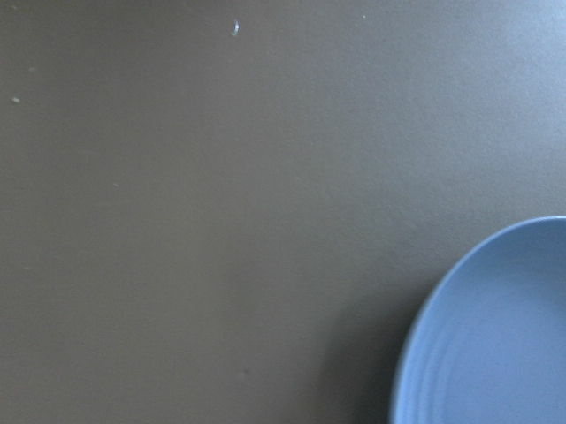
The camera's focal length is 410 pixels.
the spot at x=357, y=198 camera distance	23.3 cm
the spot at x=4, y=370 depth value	17.8 cm
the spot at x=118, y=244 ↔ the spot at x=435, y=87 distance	20.9 cm
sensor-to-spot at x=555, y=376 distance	23.3 cm
